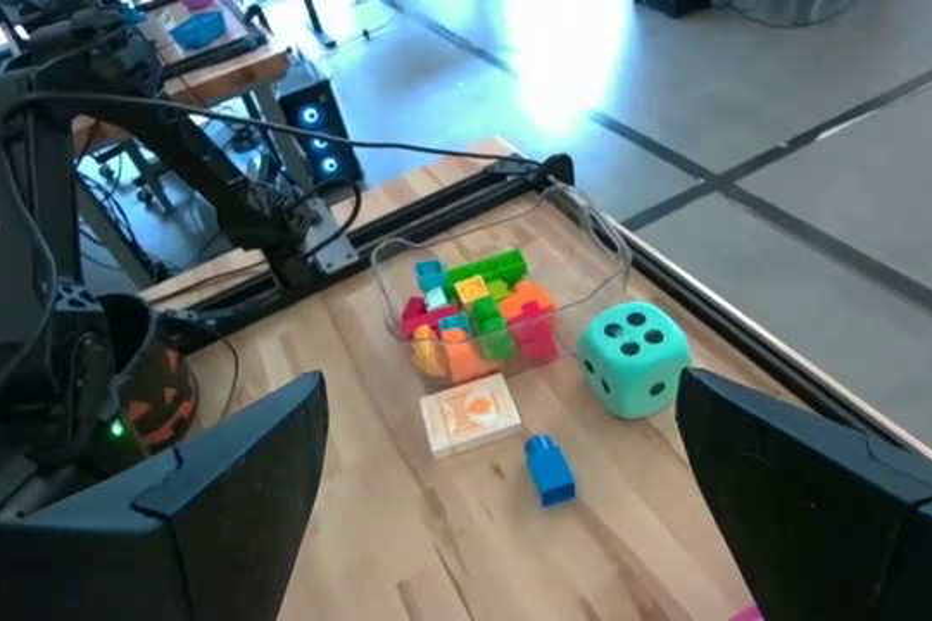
Input: As seen in the frame, on which horizontal side of the fingertips is the light-blue block at pixel <632, 344>?
Output: Right
Input: Keeping the gripper fixed, which way in the image must the blue block at pixel <547, 466> be moved to line up with it: left or right?
Output: Left
Input: To place the blue block at pixel <547, 466> at the light-blue block at pixel <632, 344>, would a person move it down or up in the picture?
Output: Up
